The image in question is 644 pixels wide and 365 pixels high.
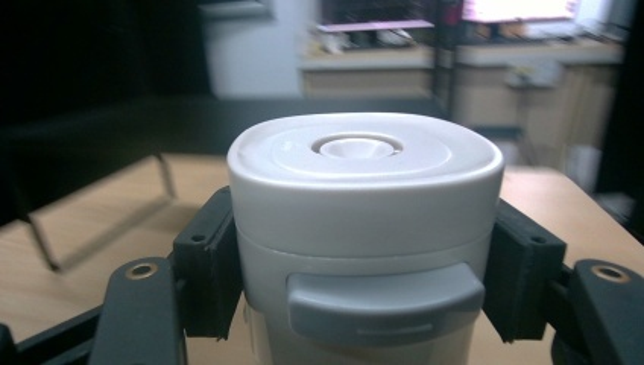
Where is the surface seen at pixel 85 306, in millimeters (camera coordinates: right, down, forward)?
(-242, 126, 337)

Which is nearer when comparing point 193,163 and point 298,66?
point 193,163

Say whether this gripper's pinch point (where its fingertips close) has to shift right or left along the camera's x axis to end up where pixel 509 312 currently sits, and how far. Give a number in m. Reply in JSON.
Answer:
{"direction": "right", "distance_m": 0.035}

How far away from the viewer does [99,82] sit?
1.58 m

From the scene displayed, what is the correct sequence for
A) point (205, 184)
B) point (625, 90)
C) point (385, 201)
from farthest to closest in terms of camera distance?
point (625, 90)
point (205, 184)
point (385, 201)

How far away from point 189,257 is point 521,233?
0.07m

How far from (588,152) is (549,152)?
5.84 inches

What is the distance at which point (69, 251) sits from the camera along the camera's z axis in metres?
0.43

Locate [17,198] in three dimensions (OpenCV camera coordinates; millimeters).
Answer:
(-316, 15, 341)

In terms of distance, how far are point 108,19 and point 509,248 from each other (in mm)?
1807

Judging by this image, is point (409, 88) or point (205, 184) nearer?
point (205, 184)

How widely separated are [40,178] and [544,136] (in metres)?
2.25

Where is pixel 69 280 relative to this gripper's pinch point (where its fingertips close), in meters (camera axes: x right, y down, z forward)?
(-0.298, 0.103, 0.263)

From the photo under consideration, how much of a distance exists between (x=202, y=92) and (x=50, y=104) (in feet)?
2.08

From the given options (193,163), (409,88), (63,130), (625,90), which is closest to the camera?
(63,130)

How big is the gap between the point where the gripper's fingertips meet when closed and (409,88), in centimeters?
154.1

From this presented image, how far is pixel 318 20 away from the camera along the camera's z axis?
168.0 cm

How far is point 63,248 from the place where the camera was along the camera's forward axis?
43.9 centimetres

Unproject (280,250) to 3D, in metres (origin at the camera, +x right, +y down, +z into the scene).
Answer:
(-0.008, 0.013, 0.065)

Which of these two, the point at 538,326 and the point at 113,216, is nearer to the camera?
the point at 538,326

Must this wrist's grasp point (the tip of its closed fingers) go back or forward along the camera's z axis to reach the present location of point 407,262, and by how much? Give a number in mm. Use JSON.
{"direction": "back", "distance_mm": 49}

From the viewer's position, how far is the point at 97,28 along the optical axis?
1461 millimetres

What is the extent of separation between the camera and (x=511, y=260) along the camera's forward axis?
75 mm

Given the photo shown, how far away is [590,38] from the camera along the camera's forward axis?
1.37 meters

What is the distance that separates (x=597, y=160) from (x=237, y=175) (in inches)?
61.40

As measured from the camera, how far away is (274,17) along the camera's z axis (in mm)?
1556

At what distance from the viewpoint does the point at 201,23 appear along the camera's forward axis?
1.49 m
